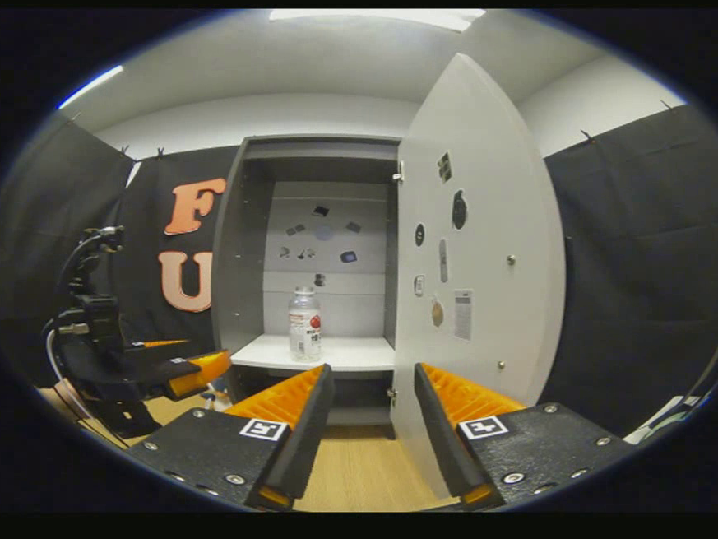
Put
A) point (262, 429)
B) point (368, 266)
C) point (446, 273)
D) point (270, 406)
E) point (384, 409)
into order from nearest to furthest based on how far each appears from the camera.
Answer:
point (262, 429)
point (270, 406)
point (446, 273)
point (384, 409)
point (368, 266)

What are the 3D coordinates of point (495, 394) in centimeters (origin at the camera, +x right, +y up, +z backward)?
(6.1, -6.5, -9.5)

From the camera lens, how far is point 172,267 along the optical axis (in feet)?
2.73

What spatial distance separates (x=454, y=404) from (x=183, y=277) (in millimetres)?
1023

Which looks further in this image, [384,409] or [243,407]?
[384,409]

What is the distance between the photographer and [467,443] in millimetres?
59

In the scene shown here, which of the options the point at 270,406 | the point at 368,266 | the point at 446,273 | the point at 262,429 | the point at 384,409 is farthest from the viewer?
the point at 368,266

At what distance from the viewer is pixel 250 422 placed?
0.07 m

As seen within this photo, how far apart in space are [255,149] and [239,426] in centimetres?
54.9

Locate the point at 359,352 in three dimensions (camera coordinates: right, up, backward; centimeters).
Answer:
(0.1, -19.2, -51.0)

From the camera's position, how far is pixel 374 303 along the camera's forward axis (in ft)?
2.22

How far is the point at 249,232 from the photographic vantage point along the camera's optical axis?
53.6cm

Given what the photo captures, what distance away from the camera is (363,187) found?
69.5cm

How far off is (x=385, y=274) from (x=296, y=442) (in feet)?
2.05

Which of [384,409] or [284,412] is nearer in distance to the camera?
[284,412]

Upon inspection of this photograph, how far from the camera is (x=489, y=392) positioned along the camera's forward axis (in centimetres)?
9.8

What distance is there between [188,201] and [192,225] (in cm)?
12.7

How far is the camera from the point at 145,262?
0.81 m

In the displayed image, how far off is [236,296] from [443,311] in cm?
40.1

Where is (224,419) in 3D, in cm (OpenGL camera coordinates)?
(-5.0, -6.1, -7.1)

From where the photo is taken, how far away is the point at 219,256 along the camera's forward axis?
15.53 inches

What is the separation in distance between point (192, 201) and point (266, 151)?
0.62 m

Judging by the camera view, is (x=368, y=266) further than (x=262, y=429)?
Yes
